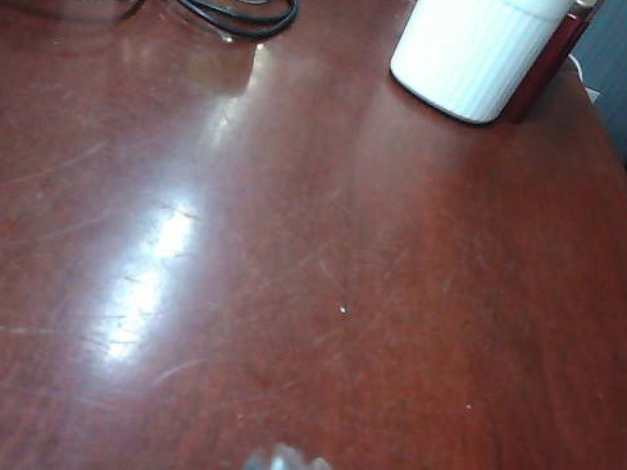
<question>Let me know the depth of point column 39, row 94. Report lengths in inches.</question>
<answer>10.8 in</answer>
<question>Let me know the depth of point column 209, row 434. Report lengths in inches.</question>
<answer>7.2 in</answer>
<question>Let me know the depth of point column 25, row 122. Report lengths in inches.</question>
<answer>10.2 in</answer>
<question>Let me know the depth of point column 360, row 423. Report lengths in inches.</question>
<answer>8.0 in</answer>
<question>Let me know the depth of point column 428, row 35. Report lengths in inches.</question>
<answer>15.0 in</answer>
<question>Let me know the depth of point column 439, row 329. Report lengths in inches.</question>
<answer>9.8 in</answer>
